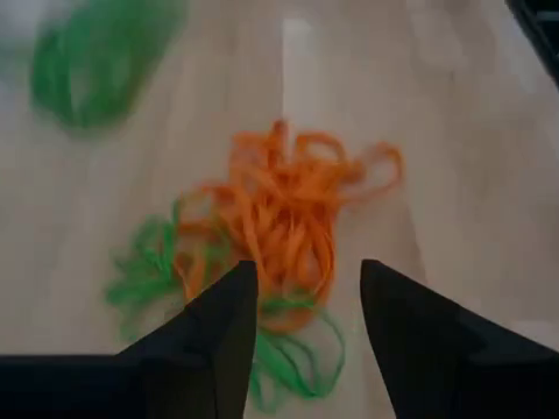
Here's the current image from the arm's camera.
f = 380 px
A string stretched from the point at (x=547, y=77) to the point at (x=373, y=52) would measure 162 millimetres.
Comparing how far the point at (x=516, y=302) and the point at (x=547, y=77) are from the camera, the farther is the point at (x=547, y=77).
Measured from the camera, the point at (x=40, y=309) is 198 millimetres away.
Relative to the camera, the point at (x=373, y=52) sits at a depth of 346 millimetres.
Checking the point at (x=492, y=283) against the point at (x=445, y=50), the farther from the camera turns out to be the point at (x=445, y=50).
In camera coordinates, the point at (x=422, y=93) has a depth of 319 millimetres.
